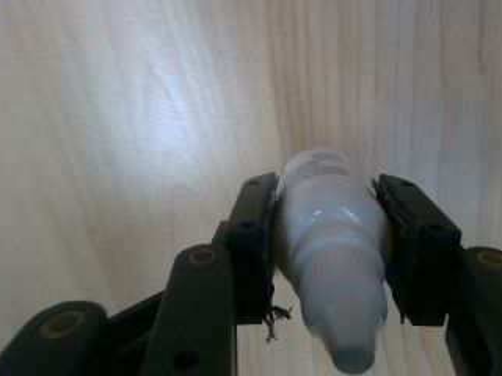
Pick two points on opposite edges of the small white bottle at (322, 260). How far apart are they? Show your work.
Actual span ≈ 2.6 cm
Edge pixels: (275, 257), (385, 264)
Span in the image = sqrt((385 - 275)^2 + (264 - 257)^2) = 110 px
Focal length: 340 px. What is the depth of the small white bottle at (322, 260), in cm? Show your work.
Distance = focal length * actual span / span in the image = 340 * 2.6 / 110 = 8.0 cm
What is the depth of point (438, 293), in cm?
7.7
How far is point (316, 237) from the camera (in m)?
0.074
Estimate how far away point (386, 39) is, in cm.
13.0
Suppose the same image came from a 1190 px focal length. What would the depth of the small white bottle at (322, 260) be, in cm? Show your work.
Distance = focal length * actual span / span in the image = 1190 * 2.6 / 110 = 28.1 cm
